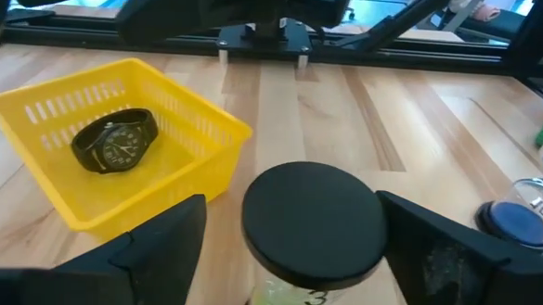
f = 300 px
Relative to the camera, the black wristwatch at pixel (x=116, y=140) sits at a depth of 8.7 in.
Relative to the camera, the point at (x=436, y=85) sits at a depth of 15.7 in.
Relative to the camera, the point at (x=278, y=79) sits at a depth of 14.8 in.
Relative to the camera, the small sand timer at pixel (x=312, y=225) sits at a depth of 3.5 in.
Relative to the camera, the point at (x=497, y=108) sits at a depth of 14.2 in.
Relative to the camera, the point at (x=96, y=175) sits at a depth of 8.9 in.
